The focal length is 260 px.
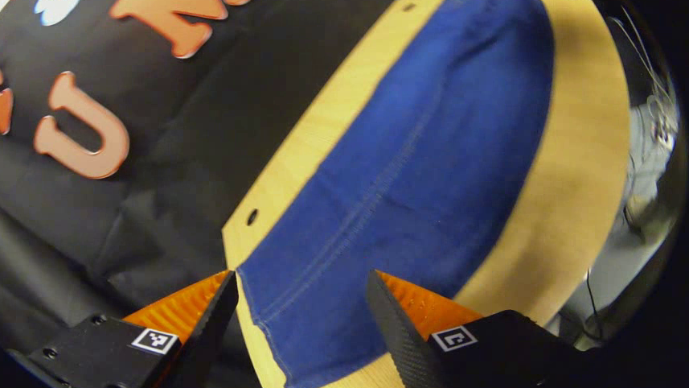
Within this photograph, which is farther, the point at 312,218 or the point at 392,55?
the point at 392,55

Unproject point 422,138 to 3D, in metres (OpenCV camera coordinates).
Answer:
(0.128, -0.098, 0.394)

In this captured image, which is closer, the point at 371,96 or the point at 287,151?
the point at 371,96

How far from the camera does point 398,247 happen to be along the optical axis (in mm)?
324

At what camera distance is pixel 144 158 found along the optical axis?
0.60 meters

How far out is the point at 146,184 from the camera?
0.64 metres

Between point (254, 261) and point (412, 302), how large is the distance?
1.695 ft

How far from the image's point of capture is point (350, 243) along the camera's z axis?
390 mm

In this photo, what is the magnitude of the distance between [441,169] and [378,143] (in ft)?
0.56

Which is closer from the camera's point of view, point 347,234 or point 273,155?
point 347,234

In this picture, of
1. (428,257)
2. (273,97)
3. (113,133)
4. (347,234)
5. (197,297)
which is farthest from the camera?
(273,97)

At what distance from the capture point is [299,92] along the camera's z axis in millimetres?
782

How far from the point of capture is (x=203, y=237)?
79.0 centimetres

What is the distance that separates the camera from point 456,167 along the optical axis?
31.9 centimetres

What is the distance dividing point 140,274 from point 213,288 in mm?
855

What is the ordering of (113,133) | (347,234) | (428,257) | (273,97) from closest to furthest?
1. (428,257)
2. (347,234)
3. (113,133)
4. (273,97)

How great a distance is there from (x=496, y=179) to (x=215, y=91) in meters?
0.74

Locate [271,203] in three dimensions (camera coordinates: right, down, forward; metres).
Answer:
(-0.197, 0.031, 0.678)

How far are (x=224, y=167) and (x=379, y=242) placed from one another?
2.056 feet

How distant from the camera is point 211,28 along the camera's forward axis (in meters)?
0.51

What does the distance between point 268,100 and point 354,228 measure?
1.900ft

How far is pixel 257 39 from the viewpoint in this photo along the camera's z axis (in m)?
0.61

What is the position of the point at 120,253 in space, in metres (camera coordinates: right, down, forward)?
(-0.726, 0.261, 0.602)
